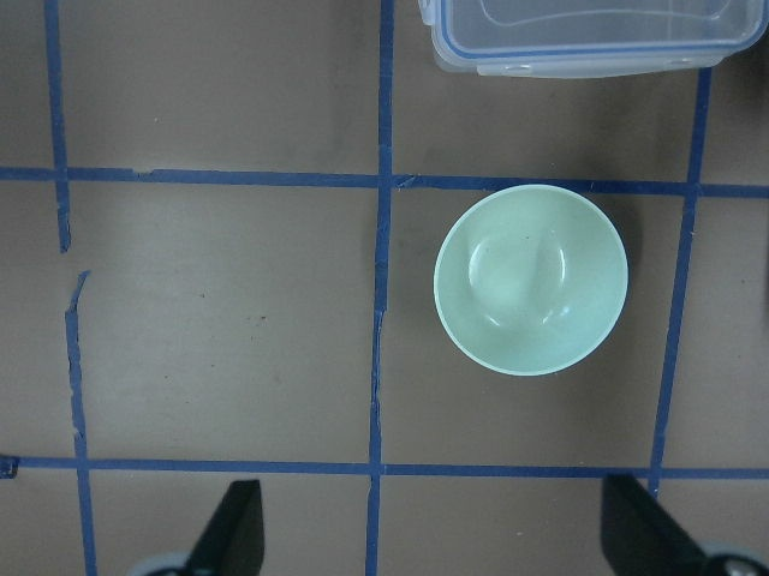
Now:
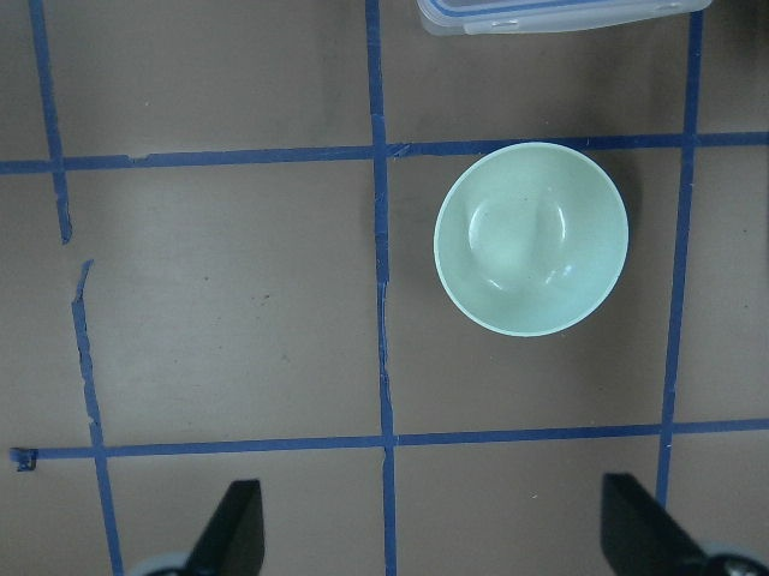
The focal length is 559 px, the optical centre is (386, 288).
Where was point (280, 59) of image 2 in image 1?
[292, 84]
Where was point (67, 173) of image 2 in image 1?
[71, 183]
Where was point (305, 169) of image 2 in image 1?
[310, 194]
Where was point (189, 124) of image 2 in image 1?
[196, 142]
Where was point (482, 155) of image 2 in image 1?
[487, 192]
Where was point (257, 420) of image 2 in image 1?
[245, 441]
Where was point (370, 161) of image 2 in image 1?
[375, 190]
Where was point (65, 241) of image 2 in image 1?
[63, 251]
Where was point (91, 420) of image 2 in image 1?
[77, 431]
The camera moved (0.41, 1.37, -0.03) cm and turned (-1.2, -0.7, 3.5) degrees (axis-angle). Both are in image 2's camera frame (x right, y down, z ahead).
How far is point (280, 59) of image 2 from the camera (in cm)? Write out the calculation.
Same point in image 1: (292, 84)
Lens distortion: small
Corrected for the turn = (292, 84) rotated by (1.2, 0.7, -3.5) degrees = (286, 77)
Shift in y = 77 - 59 = 18 px
Pixels from centre = 77 - 288 = -211 px
Depth = (focal length * move down - pixels from centre * move ahead) / shift = (559 * 1.37 - (-211) * (-0.03)) / 18 = (765.83 - 6.33) / 18 = 759.5 / 18 = 42.2 cm
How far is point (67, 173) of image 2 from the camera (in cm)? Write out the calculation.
Same point in image 1: (71, 183)
Lens distortion: small
Corrected for the turn = (71, 183) rotated by (1.2, 0.7, -3.5) degrees = (73, 191)
Shift in y = 191 - 173 = 18 px
Pixels from centre = 191 - 288 = -97 px
Depth = (focal length * move down - pixels from centre * move ahead) / shift = (559 * 1.37 - (-97) * (-0.03)) / 18 = (765.83 - 2.91) / 18 = 762.92 / 18 = 42.4 cm
